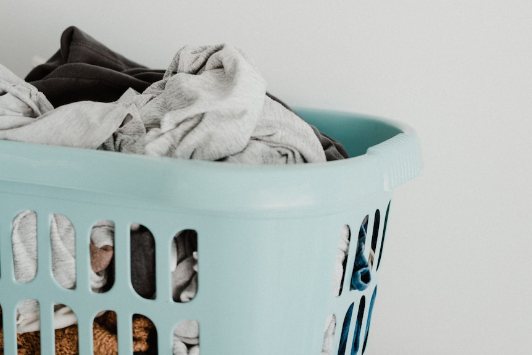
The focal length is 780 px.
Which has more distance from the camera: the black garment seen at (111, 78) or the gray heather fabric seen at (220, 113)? The black garment, I'd say.
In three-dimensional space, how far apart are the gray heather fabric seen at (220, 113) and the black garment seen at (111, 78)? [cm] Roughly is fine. It's about 20 centimetres.
